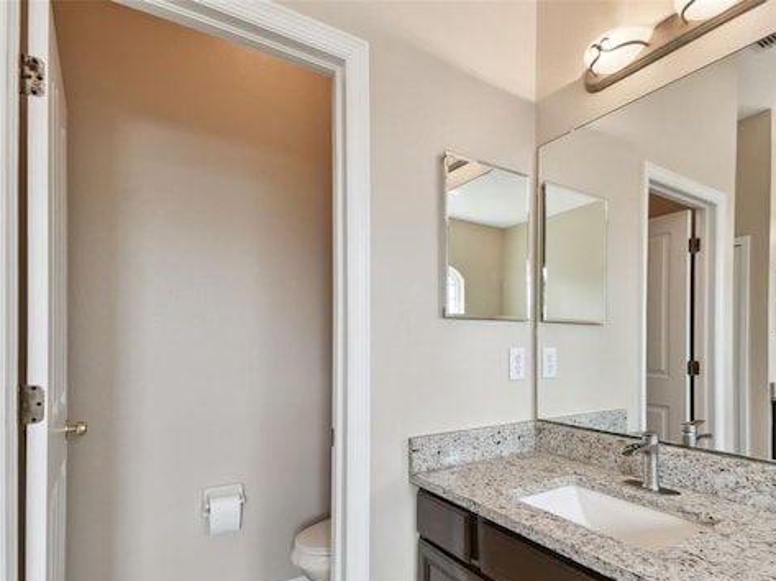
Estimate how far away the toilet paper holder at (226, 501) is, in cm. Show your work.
Endpoints: (202, 503), (244, 503)
Actual size ≈ 19.8 cm
Size in the image = 244 − 202 = 42 px
Focal length ≈ 450 px
Distance = focal length × actual size / size in the image = 450 × 19.8 / 42 = 212.1 cm
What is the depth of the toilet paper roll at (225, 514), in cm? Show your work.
Endpoints: (226, 495), (226, 533)
Actual size ≈ 17.2 cm
Size in the image = 533 − 495 = 38 px
Distance = focal length × actual size / size in the image = 450 × 17.2 / 38 = 203.7 cm
